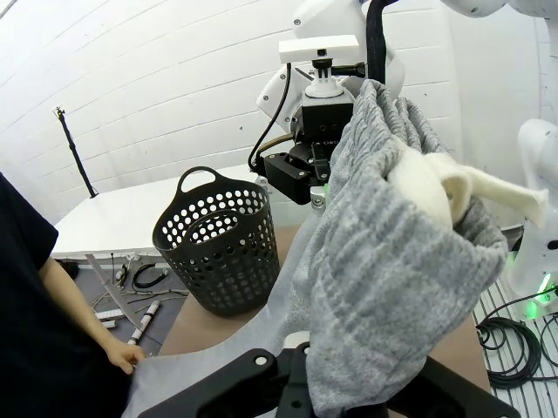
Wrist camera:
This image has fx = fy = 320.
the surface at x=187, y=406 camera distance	3 in
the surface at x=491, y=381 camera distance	17 in
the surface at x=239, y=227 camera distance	20 in
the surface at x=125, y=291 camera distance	84 in
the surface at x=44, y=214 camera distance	95 in
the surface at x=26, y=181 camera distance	88 in
